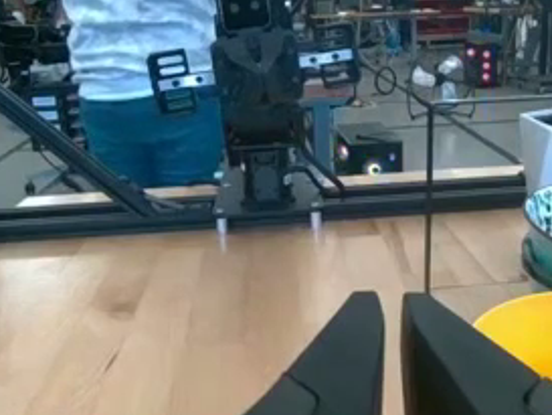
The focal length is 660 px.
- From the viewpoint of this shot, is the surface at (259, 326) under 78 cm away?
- yes
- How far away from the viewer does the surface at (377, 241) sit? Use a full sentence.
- The surface at (377, 241) sits 74.2 cm from the camera.
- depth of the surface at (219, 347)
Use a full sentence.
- The camera sees the surface at (219, 347) at a depth of 54.0 cm.
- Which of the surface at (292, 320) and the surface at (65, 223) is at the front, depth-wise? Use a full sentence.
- Depth-wise, of the surface at (292, 320) and the surface at (65, 223), the nearer is the surface at (292, 320).
